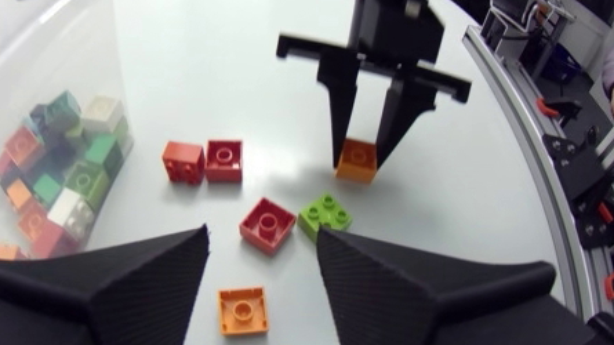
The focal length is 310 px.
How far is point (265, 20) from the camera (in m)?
0.464
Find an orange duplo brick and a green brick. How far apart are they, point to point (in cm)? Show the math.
Orange duplo brick: at (242, 313), depth ≈ 19.8 cm
Green brick: at (324, 211), depth ≈ 24.0 cm
Gap across the image ≈ 9.2 cm
Depth gap = 24.0 - 19.8 = 4.2 cm
Total distance = √(gap across the image² + depth gap²) = √(9.2² + 4.2²) = 10.1 cm
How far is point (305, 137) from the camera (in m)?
0.313
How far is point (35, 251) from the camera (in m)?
0.157
